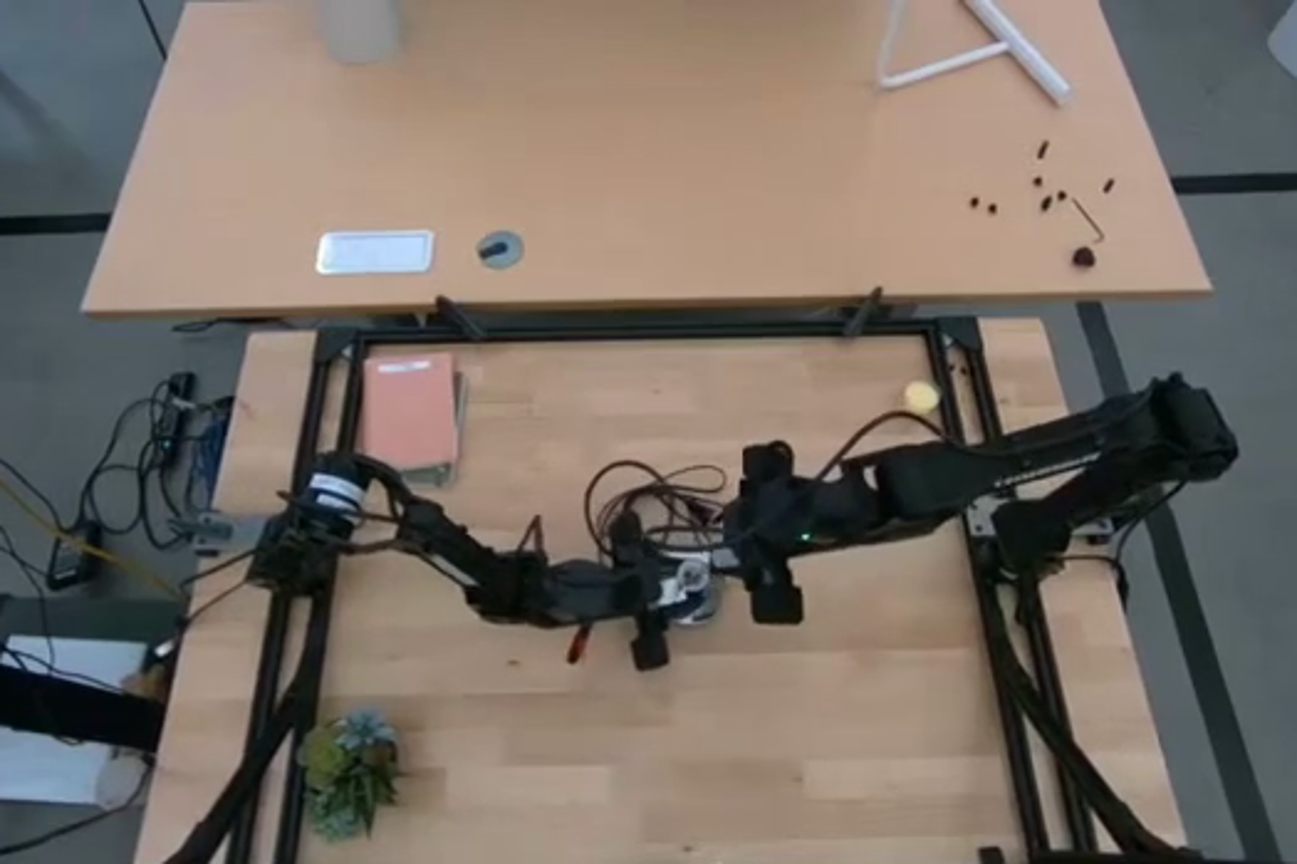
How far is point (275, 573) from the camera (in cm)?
89.4
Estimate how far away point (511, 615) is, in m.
0.869
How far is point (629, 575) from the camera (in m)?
0.889
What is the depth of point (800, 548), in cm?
78.1
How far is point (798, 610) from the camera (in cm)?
80.4
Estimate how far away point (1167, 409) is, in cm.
69.7
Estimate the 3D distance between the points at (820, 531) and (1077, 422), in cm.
23.5
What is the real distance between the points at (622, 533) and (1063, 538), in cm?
50.1
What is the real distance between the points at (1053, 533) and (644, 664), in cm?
48.0
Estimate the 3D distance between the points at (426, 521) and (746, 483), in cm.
33.3
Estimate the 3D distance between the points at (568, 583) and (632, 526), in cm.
14.6
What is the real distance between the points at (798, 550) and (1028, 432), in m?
0.238
